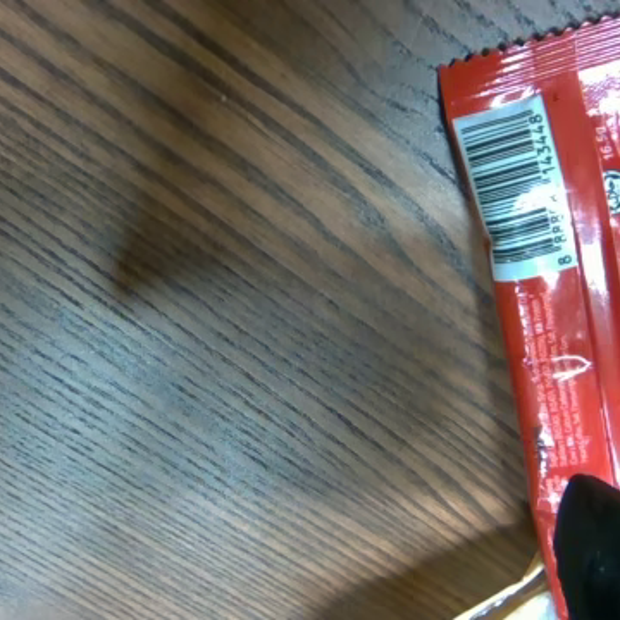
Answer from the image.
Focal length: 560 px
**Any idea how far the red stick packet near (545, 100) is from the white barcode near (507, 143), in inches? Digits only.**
0.4

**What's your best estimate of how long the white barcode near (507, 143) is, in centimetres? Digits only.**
3.2

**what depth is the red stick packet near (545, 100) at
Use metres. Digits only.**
0.100

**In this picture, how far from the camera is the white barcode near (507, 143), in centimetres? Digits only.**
10.3

